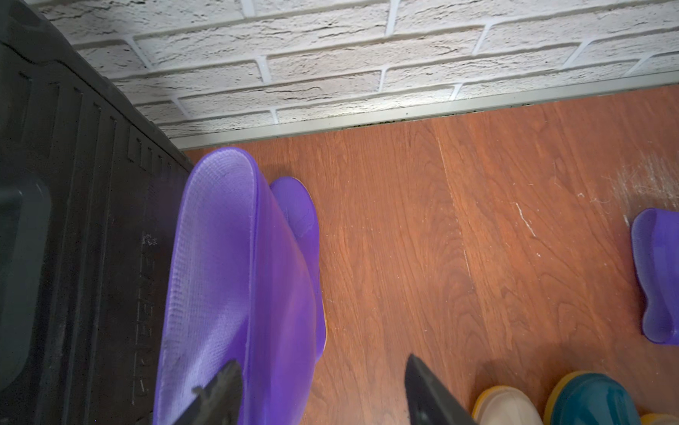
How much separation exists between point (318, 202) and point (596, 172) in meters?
0.436

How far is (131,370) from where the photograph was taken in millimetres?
214

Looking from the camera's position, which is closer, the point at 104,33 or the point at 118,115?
the point at 118,115

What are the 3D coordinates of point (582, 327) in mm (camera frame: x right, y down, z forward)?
(327, 145, 362)

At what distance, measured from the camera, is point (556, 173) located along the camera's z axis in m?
0.426

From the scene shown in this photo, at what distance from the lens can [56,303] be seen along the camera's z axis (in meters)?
0.161

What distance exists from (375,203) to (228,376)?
1.152ft

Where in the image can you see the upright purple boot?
[243,281]

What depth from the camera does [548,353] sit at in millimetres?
353

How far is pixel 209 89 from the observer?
1.262 ft

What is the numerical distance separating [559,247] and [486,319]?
0.491 ft

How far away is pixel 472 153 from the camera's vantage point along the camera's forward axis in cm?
43.6

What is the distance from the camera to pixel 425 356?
350mm

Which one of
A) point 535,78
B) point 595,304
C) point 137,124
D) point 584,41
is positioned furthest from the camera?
point 535,78

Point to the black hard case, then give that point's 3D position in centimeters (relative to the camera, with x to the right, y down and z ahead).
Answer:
(44, 222), at (-19.9, 0.6, 16.1)

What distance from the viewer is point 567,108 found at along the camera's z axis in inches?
18.12

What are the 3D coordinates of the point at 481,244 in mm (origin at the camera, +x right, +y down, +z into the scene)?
(209, 45, 394)

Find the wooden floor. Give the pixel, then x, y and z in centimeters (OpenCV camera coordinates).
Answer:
(480, 222), at (21.2, 1.4, 40.3)

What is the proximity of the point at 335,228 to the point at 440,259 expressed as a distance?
16.1cm

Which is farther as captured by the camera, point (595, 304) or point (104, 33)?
point (595, 304)
